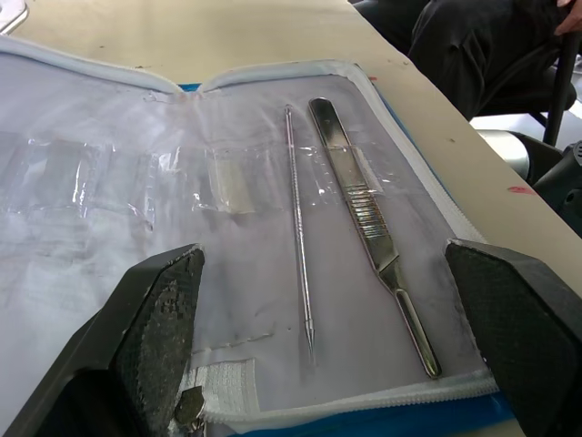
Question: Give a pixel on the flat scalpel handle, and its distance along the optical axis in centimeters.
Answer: x=365, y=213, 11.4 cm

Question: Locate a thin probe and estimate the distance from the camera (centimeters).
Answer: x=303, y=263, 10.2 cm

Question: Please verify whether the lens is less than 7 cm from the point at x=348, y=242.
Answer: No.

